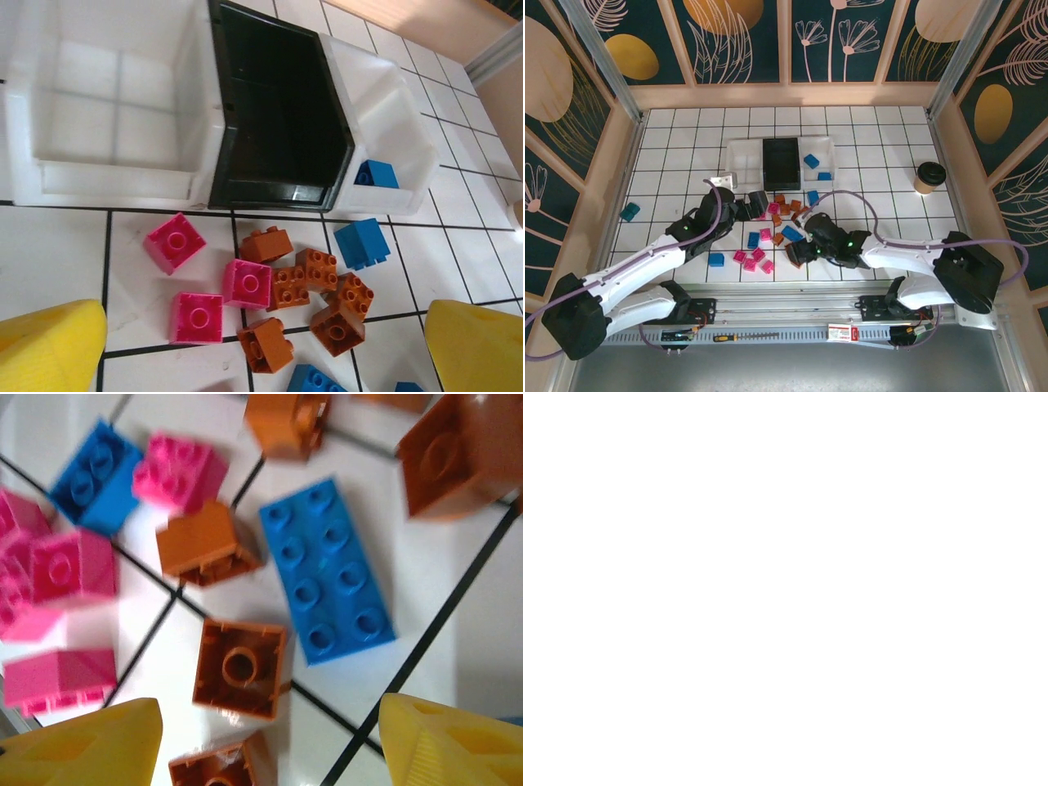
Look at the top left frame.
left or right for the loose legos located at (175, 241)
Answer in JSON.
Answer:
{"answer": "left"}
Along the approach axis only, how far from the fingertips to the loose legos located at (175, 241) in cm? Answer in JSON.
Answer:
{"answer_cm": 12.5}
